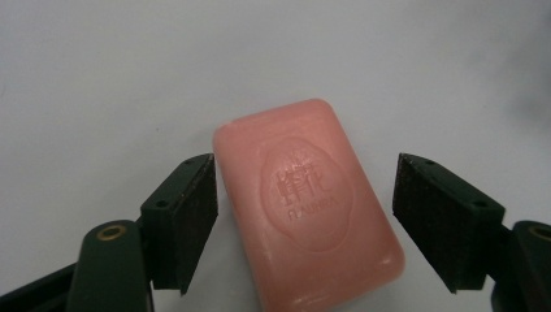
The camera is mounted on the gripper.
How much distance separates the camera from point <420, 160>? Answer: Looks like 9.2 centimetres.
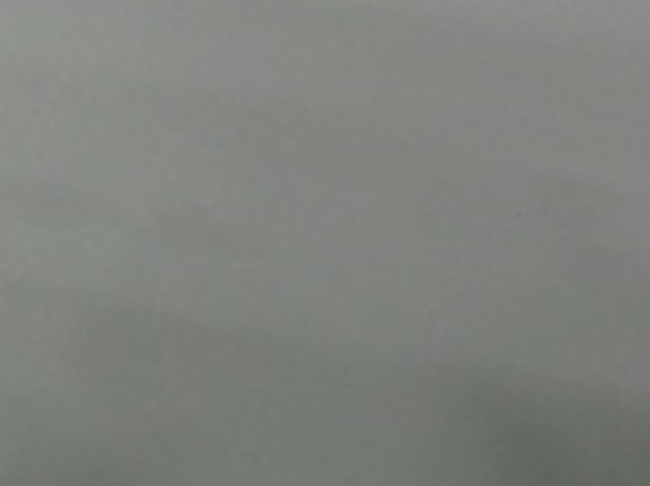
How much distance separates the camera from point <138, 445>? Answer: Looks like 11.3 centimetres.
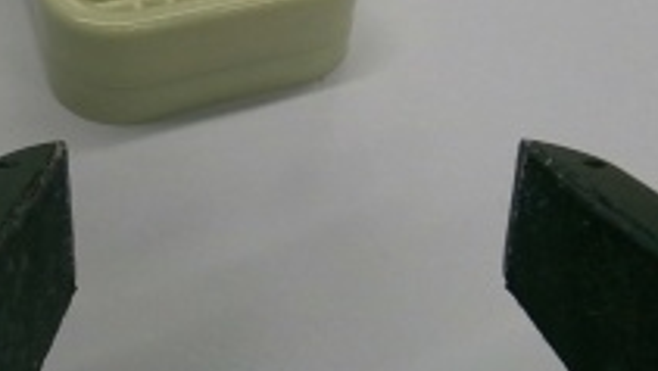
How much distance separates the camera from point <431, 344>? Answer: Looks like 15.5 centimetres.
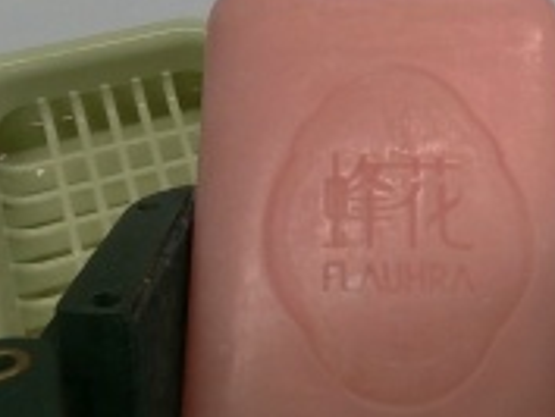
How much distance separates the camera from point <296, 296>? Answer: Looks like 8.1 centimetres.
